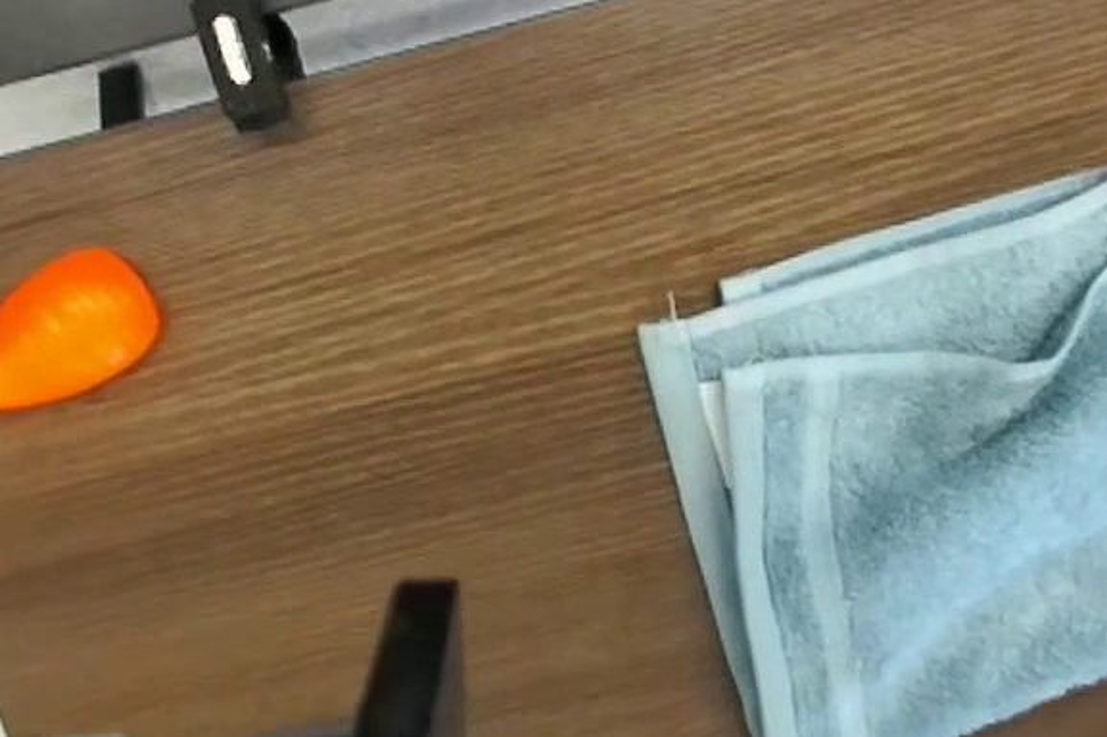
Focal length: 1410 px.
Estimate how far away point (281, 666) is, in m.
0.503
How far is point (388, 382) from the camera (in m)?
0.481
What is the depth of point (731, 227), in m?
0.483
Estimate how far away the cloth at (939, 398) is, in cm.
53.1
